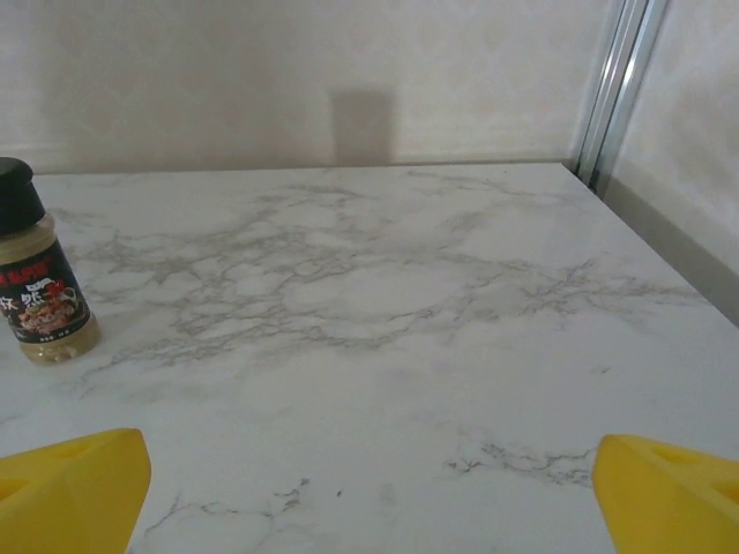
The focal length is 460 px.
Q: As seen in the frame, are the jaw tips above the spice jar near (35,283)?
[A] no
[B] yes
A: [A] no
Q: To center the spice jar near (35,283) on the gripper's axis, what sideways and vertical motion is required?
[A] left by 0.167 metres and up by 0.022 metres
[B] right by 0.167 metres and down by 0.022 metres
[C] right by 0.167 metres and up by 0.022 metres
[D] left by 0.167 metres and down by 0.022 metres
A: [D] left by 0.167 metres and down by 0.022 metres
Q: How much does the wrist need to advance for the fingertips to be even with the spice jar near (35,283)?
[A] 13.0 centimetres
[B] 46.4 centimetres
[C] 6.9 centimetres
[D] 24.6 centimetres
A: [A] 13.0 centimetres
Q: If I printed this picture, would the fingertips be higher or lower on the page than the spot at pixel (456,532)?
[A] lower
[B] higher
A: [B] higher
